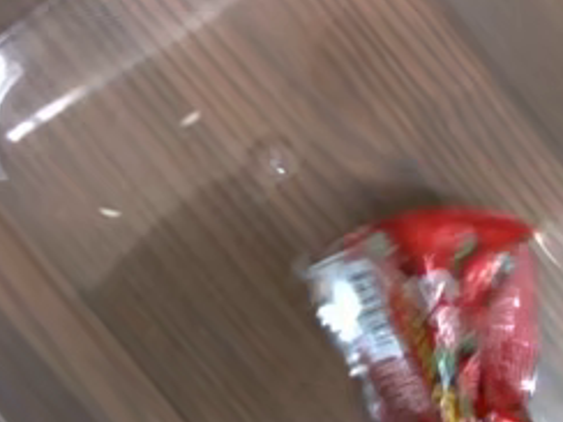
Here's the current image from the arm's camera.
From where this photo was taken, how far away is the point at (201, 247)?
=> about 25.3 centimeters
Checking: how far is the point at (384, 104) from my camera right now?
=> about 25.8 centimeters
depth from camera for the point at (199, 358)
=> about 24.7 centimeters
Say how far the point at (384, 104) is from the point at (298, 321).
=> about 7.9 centimeters
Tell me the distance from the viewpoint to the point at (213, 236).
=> about 25.3 centimeters
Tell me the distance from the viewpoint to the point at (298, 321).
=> about 24.7 centimeters
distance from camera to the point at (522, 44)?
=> about 25.9 centimeters
